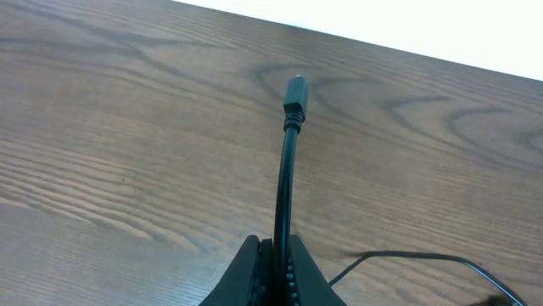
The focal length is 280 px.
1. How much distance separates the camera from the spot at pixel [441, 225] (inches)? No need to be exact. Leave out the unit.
14
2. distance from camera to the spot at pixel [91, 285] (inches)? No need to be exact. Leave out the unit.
13
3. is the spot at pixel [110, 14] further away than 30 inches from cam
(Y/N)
N
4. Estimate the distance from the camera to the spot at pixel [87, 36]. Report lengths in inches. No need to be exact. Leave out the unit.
16
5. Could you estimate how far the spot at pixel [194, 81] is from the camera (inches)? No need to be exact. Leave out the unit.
16
